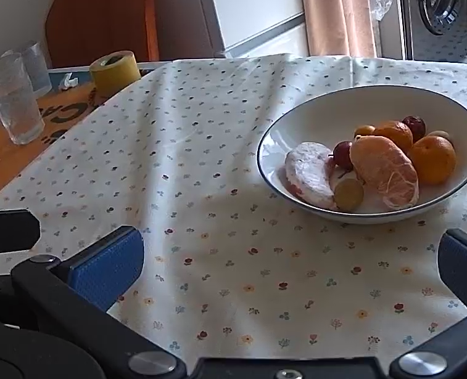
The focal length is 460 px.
Is it the case that the bowl at (461, 119) is closer to the camera than pixel (431, 47)? Answer in JSON.
Answer: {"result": true}
Distance of pixel (243, 68) relative to the fruits at (375, 167)? Answer in cm. Answer in JSON.
Answer: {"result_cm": 37.9}
How far back from the lens is the fruits at (375, 167)? Answer in cm. Answer in JSON.
Answer: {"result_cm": 37.1}
Which lies at a shorter distance from the camera: pixel (462, 10) or pixel (288, 102)? Answer in JSON.
Answer: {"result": "pixel (288, 102)"}
